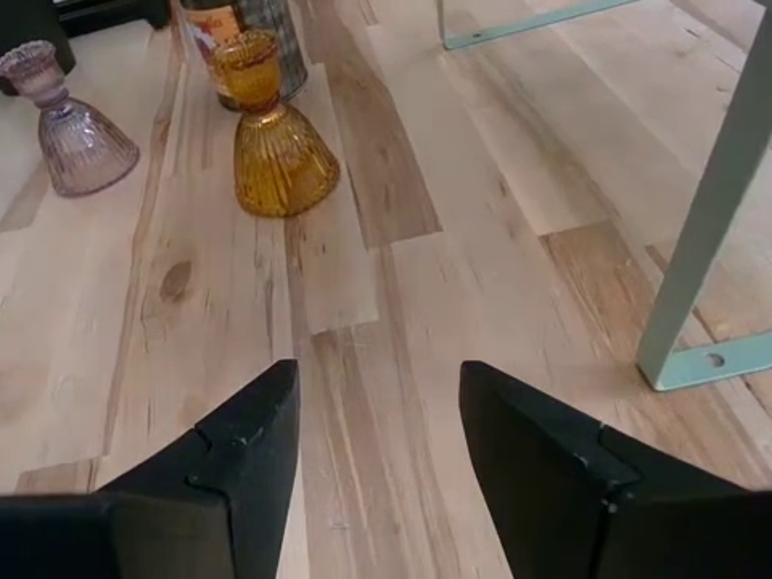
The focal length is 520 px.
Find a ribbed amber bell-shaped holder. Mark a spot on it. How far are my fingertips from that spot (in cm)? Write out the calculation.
Where the fingertips would meet: at (392, 382), depth ≈ 10.9 cm
Ribbed amber bell-shaped holder: at (285, 163), depth ≈ 30.9 cm
Forward = object depth - fingertip depth = 30.9 - 10.9 = 20.0 cm
Right of the fingertips ≈ -4.4 cm
Down from the fingertips ≈ -9.6 cm
Distance = √(forward² + right² + down²) = √(20.0² + (-4.4)² + (-9.6)²) = 22.6 cm
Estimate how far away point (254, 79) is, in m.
0.28
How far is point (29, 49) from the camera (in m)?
0.34
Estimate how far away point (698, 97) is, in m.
0.32
